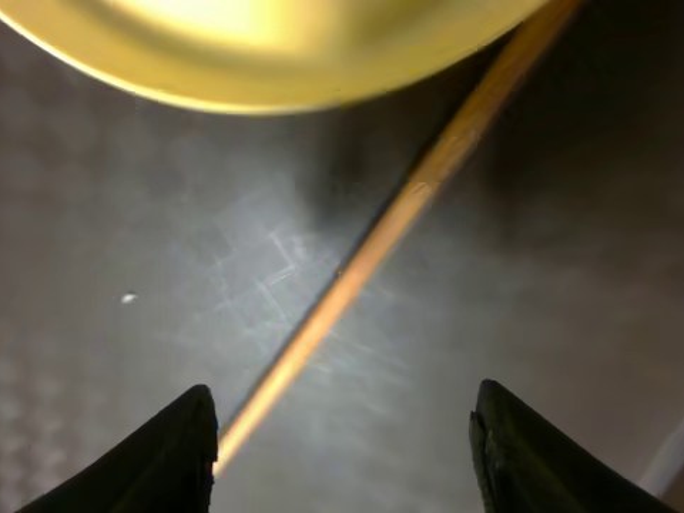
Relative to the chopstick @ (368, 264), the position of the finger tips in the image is lower.
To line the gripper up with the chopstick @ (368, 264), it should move 0.9 cm right and 1.1 cm up.
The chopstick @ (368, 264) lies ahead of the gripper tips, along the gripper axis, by 5.3 cm.
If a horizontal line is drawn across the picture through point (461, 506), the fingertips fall above it.
